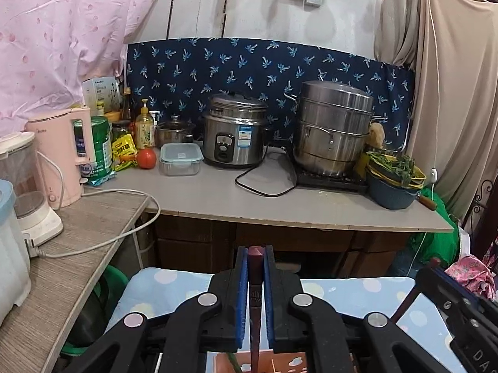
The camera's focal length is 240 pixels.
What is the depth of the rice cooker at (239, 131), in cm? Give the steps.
Real size ≈ 22.8 cm
Edges: (204, 126), (265, 135)
Size in the image = sqrt((265 - 204)^2 + (135 - 126)^2) = 62 px
Depth = focal length * real size / size in the image = 240 * 22.8 / 62 = 88.3 cm
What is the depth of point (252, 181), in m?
0.827
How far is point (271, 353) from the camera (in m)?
0.206
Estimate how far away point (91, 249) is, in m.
0.386
